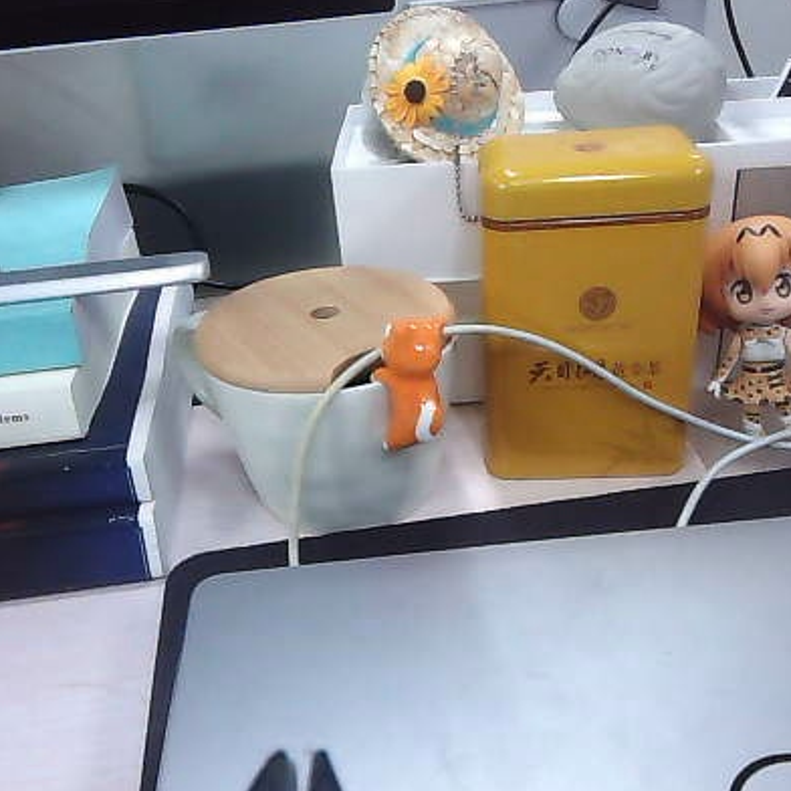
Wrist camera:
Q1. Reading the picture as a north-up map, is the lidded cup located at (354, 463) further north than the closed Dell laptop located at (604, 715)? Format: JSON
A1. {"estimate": "yes"}

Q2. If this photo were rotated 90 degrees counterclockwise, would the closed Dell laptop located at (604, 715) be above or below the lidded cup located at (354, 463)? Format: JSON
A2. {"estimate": "above"}

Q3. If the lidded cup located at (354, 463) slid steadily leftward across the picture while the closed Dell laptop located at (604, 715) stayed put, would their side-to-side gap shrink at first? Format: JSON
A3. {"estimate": "no"}

